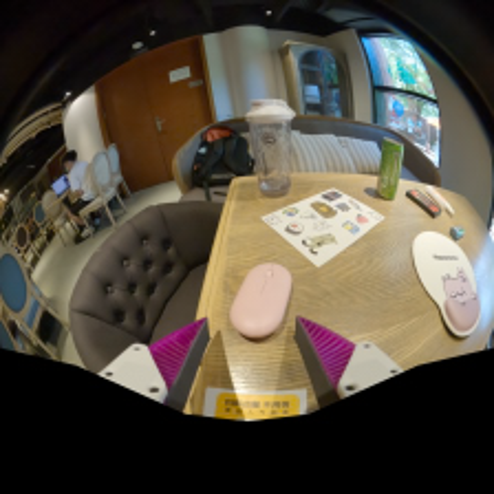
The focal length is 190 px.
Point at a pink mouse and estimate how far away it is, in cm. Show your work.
Pixel: (259, 309)
Edge pixels: (239, 292), (285, 308)
Span in the image = sqrt((285 - 239)^2 + (308 - 292)^2) = 49 px
Actual span ≈ 5.8 cm
Distance = focal length * actual span / span in the image = 190 * 5.8 / 49 = 22.5 cm
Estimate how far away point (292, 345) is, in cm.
18.6
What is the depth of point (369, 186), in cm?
42.8
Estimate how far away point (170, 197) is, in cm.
245.0
